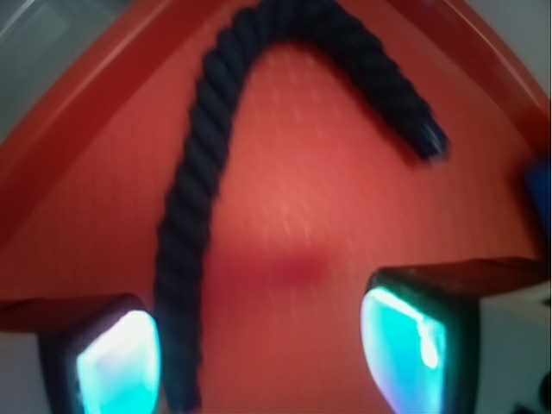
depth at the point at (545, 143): 12.0 cm
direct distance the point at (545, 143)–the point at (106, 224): 19.6 cm
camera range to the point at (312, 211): 11.0 cm
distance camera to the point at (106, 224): 10.3 cm
